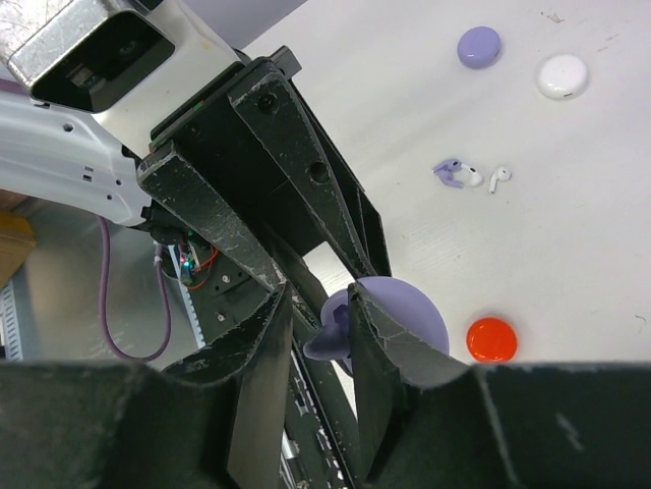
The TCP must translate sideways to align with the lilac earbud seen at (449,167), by 14.8 cm right.
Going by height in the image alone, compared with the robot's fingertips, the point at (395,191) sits higher.
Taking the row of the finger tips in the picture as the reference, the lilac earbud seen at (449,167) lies above it.
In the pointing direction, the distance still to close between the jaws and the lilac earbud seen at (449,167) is 28.4 cm.
